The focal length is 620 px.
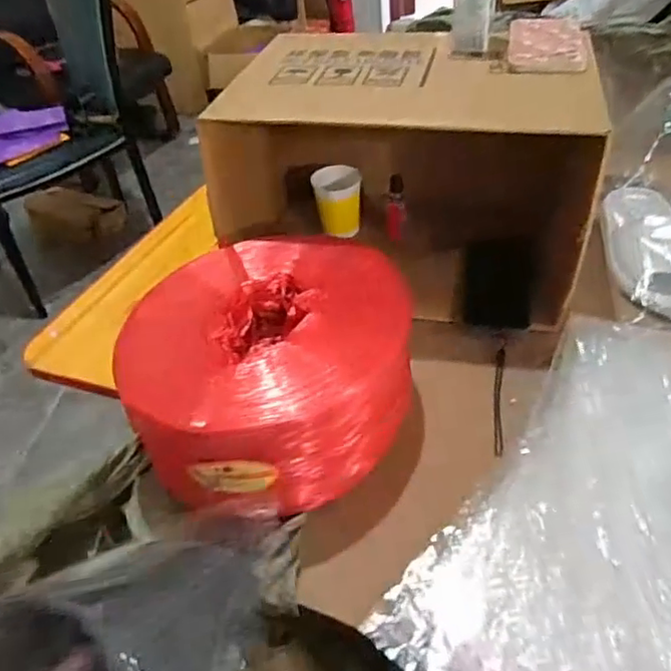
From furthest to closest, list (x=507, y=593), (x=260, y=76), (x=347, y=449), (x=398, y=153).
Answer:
(x=398, y=153) → (x=260, y=76) → (x=347, y=449) → (x=507, y=593)

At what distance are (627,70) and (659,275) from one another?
628mm

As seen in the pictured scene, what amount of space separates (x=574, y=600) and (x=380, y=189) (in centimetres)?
64.0

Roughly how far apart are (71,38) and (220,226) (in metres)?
1.811

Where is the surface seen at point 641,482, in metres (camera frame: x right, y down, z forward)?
(0.258, 0.124, 0.519)

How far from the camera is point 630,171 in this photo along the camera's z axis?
0.953 metres

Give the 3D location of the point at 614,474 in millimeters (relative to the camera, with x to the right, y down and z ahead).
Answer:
(234, 117, 517)

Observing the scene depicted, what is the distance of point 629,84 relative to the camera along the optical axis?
1.182m

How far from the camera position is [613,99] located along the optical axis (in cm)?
122.6

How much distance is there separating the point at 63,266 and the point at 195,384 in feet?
7.614

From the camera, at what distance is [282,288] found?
63.3 centimetres

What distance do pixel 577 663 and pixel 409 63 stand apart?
626mm

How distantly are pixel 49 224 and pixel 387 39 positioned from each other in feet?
6.866

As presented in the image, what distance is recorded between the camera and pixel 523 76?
2.181 ft

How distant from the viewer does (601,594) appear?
0.441 metres

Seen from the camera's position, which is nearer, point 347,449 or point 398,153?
point 347,449

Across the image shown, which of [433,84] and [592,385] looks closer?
[592,385]

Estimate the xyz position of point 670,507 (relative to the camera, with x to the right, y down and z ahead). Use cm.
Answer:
(27.4, 14.0, 50.4)

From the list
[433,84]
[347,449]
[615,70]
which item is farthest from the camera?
[615,70]

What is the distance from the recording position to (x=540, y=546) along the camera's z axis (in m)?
0.466

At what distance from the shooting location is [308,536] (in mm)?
584

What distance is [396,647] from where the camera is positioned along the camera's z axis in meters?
0.478

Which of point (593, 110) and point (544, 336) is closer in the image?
point (593, 110)
